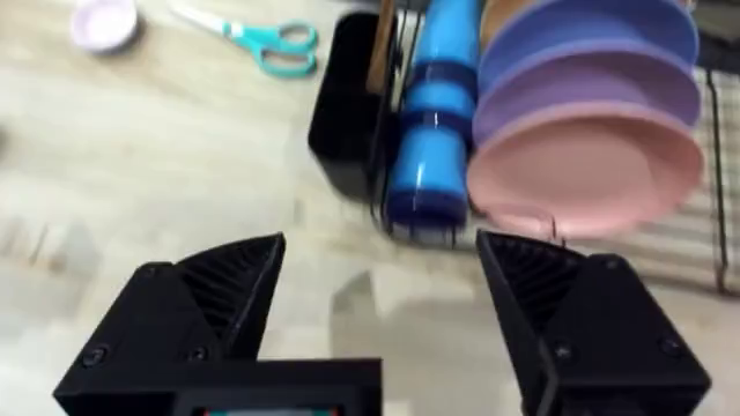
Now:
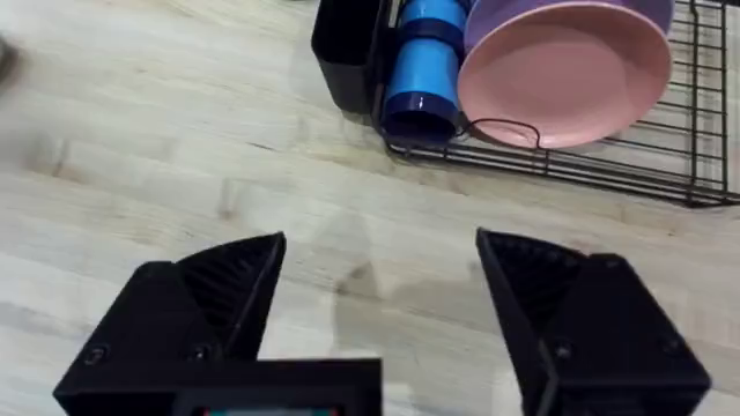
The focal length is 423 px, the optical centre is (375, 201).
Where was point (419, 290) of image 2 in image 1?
[429, 398]
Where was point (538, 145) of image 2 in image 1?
[554, 232]
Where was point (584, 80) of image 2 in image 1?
[605, 172]
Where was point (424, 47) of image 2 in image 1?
[431, 136]
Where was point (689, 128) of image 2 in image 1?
[714, 209]
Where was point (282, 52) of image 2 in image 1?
[278, 131]
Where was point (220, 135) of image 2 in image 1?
[211, 222]
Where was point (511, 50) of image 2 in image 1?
[526, 143]
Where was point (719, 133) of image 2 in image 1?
out of view
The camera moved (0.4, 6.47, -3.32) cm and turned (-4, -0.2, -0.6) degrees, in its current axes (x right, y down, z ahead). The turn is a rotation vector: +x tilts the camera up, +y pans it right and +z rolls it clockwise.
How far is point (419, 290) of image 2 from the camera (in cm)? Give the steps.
Same point in image 1: (429, 398)
Lens distortion: small
Without the rotation = (429, 398) rotated by (4, 0.2, 0.6) degrees = (427, 364)
Shift in y = 364 - 290 = 74 px
Pixels from centre = 364 - 201 = 163 px
Depth = (focal length × move down - pixels from centre × move ahead) / shift = (423 × 6.47 - 163 × (-3.32)) / 74 = (2736.81 - (-541.16)) / 74 = 3277.97 / 74 = 44.3 cm
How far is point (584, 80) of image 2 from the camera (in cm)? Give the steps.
Same point in image 1: (605, 172)
Lens distortion: small
Without the rotation = (605, 172) rotated by (4, 0.2, 0.6) degrees = (609, 145)
Shift in y = 145 - 80 = 65 px
Pixels from centre = 145 - 201 = -56 px
Depth = (focal length × move down - pixels from centre × move ahead) / shift = (423 × 6.47 - (-56) × (-3.32)) / 65 = (2736.81 - 185.92) / 65 = 2550.89 / 65 = 39.2 cm
